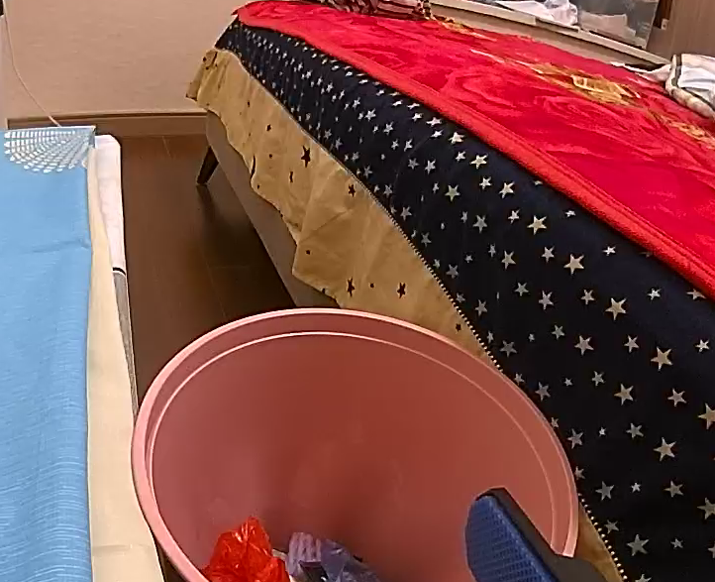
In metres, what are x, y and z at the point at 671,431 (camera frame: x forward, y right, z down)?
(0.271, 0.161, 0.065)

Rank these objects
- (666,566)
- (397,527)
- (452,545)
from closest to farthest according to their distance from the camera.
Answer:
1. (666,566)
2. (452,545)
3. (397,527)

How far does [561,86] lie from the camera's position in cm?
67.9

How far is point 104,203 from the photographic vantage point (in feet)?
1.585

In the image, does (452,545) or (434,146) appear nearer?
(452,545)

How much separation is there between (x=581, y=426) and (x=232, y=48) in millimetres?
992

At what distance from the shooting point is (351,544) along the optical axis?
485 millimetres

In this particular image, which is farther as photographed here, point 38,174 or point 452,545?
point 38,174

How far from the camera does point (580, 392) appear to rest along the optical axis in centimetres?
33.6

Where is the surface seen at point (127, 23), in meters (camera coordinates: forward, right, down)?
(1.445, -0.580, -0.734)

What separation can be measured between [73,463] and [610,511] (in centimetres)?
27.6

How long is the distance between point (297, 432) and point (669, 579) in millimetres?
277

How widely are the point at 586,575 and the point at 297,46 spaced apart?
31.23 inches

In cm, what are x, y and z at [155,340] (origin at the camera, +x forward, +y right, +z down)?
(92.4, -31.7, 7.7)

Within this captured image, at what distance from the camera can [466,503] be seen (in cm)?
40.4

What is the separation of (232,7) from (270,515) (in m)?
1.479

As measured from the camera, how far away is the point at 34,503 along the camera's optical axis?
217 mm

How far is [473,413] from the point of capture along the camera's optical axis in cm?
40.3

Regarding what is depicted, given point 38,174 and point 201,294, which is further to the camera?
point 201,294

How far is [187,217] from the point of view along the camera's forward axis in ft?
4.271

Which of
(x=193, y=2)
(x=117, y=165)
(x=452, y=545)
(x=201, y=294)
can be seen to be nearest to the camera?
(x=452, y=545)

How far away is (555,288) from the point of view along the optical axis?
0.354 meters

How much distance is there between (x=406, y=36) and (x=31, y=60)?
114.3 cm
